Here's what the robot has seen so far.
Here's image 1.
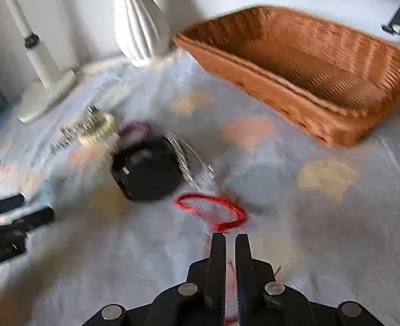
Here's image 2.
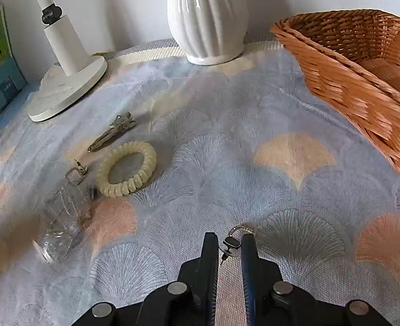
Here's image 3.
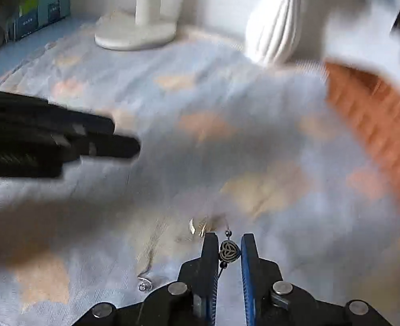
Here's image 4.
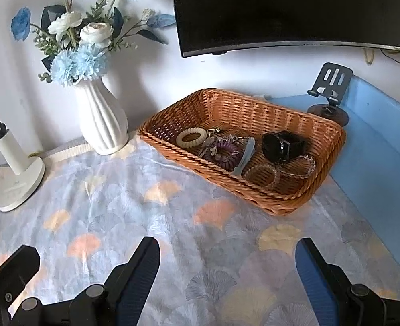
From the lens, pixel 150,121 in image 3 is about 261mm away.
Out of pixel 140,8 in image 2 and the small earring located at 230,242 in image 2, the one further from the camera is pixel 140,8 in image 2.
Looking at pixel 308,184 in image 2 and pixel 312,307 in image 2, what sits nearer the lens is pixel 312,307 in image 2.
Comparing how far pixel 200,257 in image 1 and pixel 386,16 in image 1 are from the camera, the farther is pixel 386,16 in image 1.
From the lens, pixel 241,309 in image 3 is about 145mm away.
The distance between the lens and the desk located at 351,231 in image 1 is 149mm.
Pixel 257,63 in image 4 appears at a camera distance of 501mm.
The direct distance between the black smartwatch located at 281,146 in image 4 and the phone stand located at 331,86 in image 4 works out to 215mm.
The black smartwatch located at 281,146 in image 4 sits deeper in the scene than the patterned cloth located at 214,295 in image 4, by 87mm.
